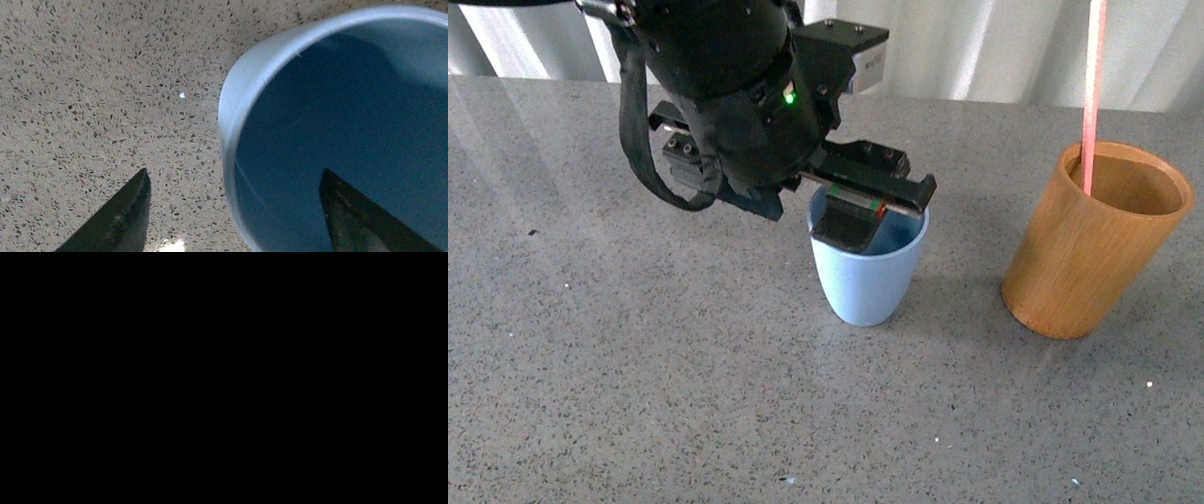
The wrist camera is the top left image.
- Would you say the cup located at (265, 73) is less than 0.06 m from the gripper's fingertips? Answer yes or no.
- Yes.
